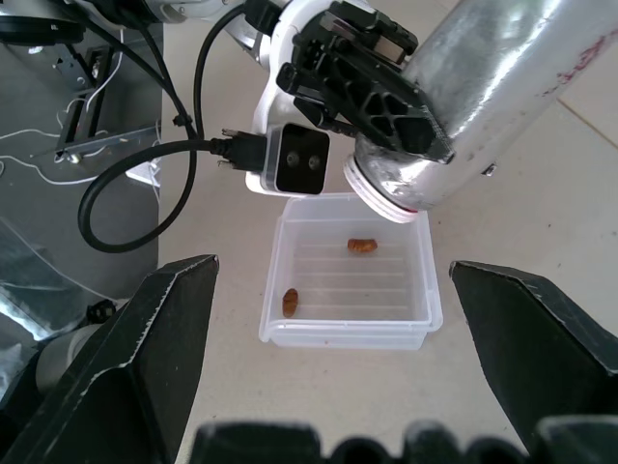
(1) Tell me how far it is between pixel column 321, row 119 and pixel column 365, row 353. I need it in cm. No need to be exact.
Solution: 15 cm
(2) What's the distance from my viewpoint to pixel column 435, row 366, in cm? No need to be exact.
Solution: 24 cm
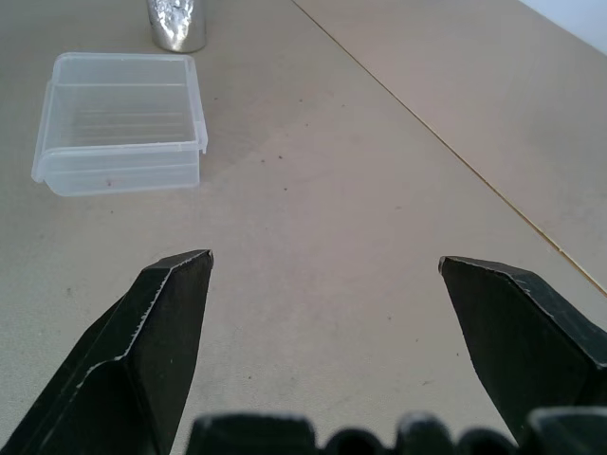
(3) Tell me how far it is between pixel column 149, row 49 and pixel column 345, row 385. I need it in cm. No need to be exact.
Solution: 35 cm
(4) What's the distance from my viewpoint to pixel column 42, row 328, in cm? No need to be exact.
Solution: 20 cm
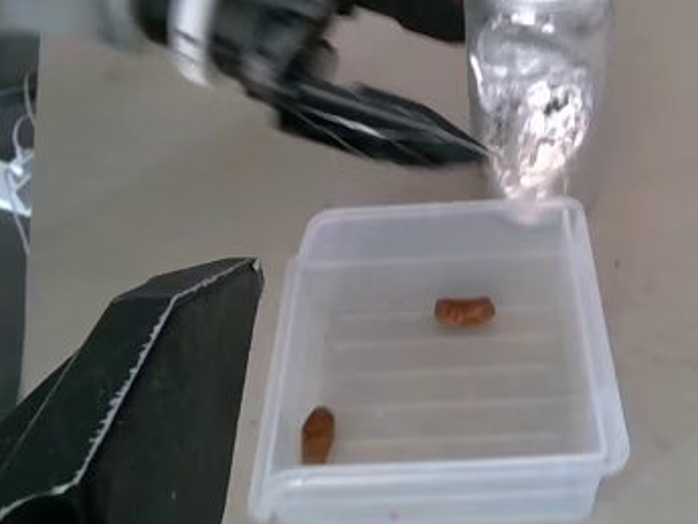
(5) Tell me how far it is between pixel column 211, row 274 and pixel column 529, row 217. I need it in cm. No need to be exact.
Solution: 20 cm
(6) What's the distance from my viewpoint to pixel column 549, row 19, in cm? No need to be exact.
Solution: 26 cm
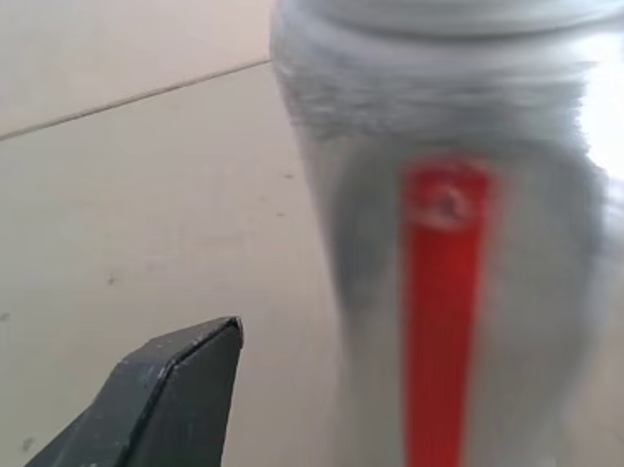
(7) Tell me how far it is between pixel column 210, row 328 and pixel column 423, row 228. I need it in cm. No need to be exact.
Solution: 3 cm
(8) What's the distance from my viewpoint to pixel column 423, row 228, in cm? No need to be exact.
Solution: 8 cm
